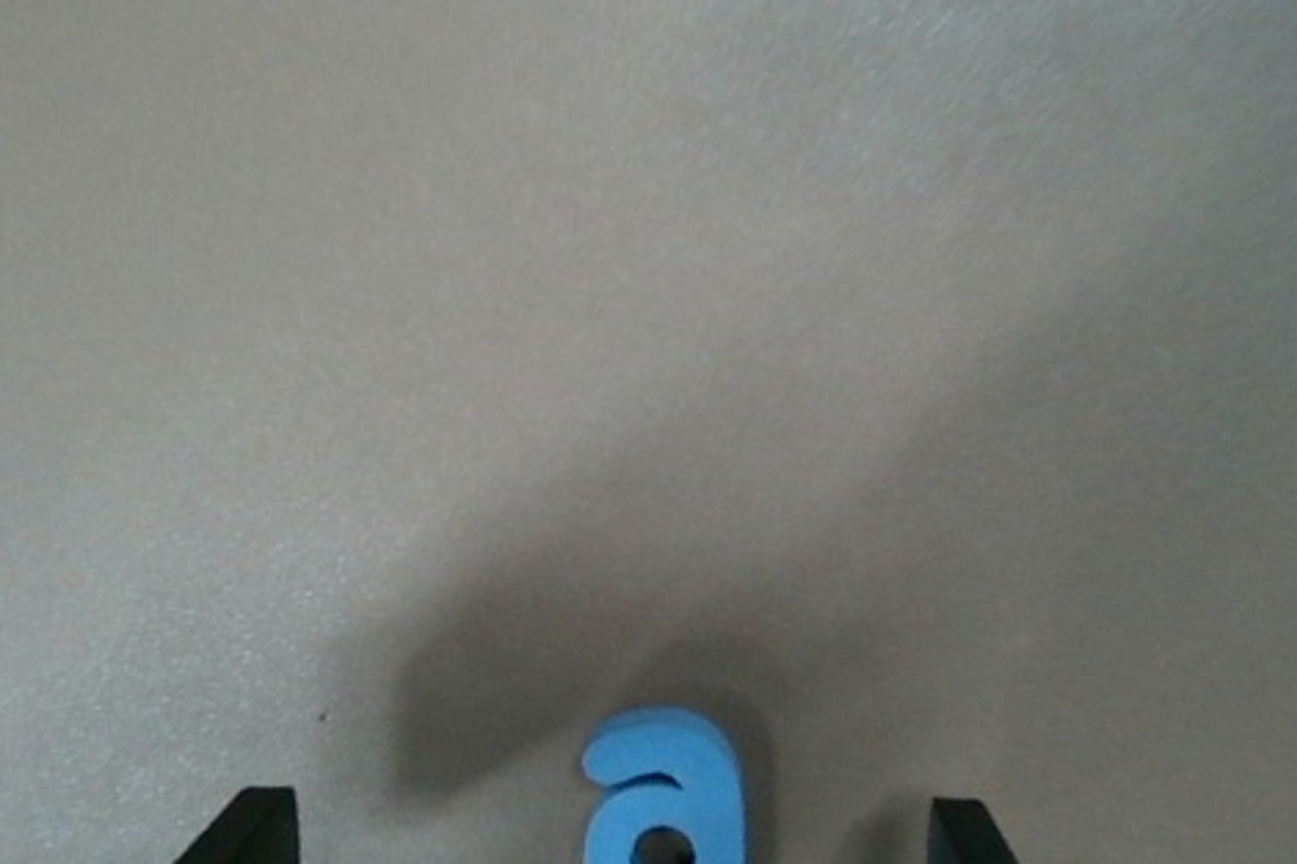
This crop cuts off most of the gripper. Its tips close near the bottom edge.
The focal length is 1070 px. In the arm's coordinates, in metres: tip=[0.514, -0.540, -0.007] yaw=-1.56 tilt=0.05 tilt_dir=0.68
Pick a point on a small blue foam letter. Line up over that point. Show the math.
Small blue foam letter: at (663, 766)
Going straight down, the gripper lands at: (614, 849)
Error right in the picture ≈ 0.008 m
Error up in the picture ≈ 0.016 m
Picture right, in the arm's axes = (cos(yaw), sin(yaw)) = (cos(-1.56), sin(-1.56)) = (0.011, -1.000)
Picture up, in the arm's axes = (-sin(yaw), cos(yaw)) = (1.000, 0.011)
Move = error right × picture right + error up × picture up = 0.008 × (0.011, -1.000) + 0.016 × (1.000, 0.011) = (0.016, -0.008) m
Target = tip + move = (0.514, -0.540) + (0.016, -0.008) = (0.530, -0.548) m
Distance to move = √(0.016² + (-0.008)²) = 0.018 m
Already lined up (within 0.02 m)? 0.018 < 0.02, so yes
